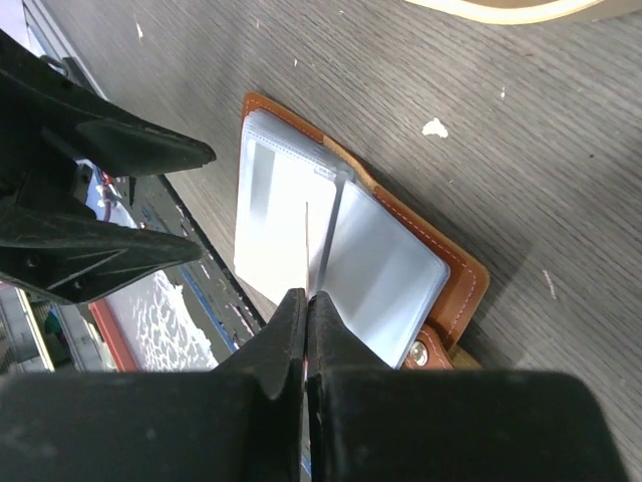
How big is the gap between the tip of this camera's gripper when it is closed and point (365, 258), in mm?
41

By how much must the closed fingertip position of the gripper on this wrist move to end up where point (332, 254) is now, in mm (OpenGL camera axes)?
(10, 14, -48)

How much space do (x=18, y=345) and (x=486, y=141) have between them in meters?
4.40

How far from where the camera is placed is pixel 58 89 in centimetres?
21.5

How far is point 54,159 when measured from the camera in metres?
0.24

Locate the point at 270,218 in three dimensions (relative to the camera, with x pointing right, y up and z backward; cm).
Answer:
(-2.5, 1.1, -21.7)

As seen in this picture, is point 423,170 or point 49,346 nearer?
point 423,170

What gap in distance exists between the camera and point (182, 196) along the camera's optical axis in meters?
0.36

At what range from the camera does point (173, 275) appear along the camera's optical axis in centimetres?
42.1

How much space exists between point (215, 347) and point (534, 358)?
0.976 ft

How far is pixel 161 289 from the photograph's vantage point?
18.56 inches

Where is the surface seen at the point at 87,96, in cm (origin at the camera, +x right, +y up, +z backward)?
(-12.1, 7.5, -22.3)

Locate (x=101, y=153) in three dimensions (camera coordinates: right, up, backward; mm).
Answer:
(-125, 50, -245)

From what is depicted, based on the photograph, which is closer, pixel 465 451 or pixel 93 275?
pixel 465 451

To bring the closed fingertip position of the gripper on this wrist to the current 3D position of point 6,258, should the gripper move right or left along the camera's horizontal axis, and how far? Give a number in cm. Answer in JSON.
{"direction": "left", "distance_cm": 14.0}

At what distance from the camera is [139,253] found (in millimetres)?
216

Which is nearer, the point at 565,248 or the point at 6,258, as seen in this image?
the point at 565,248

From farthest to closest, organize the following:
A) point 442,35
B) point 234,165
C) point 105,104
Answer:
point 234,165, point 105,104, point 442,35

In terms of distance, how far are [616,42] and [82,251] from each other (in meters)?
0.22

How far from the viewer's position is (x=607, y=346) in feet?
0.43

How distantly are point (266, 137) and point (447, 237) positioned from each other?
0.310 ft

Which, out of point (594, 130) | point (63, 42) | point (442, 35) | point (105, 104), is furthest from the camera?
point (63, 42)

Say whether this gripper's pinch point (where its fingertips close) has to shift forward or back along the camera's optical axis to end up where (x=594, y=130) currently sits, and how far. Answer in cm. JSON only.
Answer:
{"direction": "back", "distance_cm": 3.2}

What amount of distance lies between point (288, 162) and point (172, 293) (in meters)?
0.30

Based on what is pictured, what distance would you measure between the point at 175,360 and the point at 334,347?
1.559 feet

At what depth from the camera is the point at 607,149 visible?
0.380 feet

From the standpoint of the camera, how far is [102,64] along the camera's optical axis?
422 mm
